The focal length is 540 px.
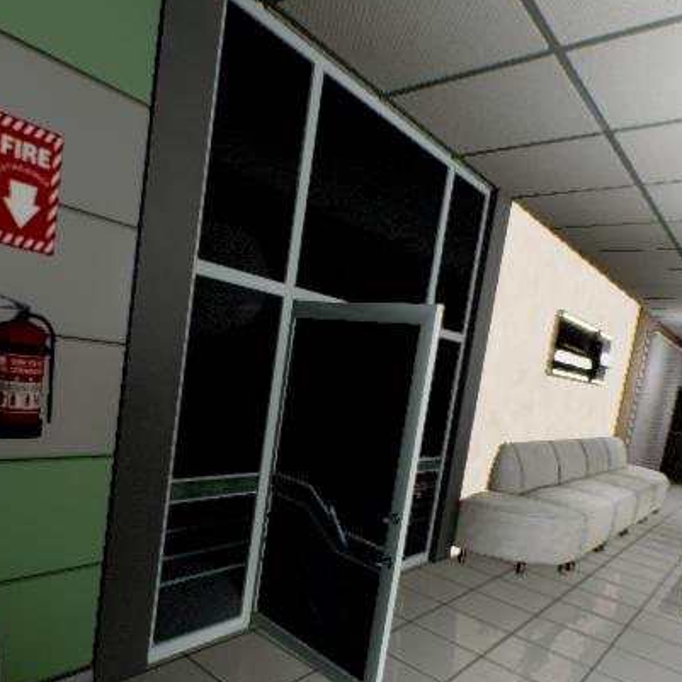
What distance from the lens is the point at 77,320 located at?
2.15 meters

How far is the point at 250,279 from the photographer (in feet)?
9.52

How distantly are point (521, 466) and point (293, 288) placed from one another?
3.57m

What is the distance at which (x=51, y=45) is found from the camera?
2.04 m

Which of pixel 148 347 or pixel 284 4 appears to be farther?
pixel 284 4

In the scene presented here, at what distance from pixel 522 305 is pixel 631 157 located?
6.28ft

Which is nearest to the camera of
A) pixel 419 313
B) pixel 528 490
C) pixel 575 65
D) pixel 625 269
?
pixel 419 313

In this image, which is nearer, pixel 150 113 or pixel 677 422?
pixel 150 113

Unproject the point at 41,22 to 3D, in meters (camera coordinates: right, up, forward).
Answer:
(-1.08, 1.12, 2.01)

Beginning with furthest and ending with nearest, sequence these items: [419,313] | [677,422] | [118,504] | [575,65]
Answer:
[677,422], [575,65], [419,313], [118,504]

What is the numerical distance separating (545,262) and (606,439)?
3998mm

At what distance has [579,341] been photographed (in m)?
7.28

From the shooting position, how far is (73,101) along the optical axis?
2114 millimetres

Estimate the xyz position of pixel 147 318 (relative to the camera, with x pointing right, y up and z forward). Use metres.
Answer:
(-0.87, 0.09, 2.38)

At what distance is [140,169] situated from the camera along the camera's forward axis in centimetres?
235

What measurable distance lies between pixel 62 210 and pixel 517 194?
3986 millimetres

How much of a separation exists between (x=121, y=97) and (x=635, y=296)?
859 centimetres

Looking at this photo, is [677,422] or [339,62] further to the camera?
[677,422]

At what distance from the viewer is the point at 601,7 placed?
267 cm

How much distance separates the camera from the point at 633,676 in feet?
10.9

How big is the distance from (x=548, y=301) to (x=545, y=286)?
0.23m

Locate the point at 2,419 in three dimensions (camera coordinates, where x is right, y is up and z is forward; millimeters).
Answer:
(-1192, -276, 1772)

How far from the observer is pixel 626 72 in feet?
10.3
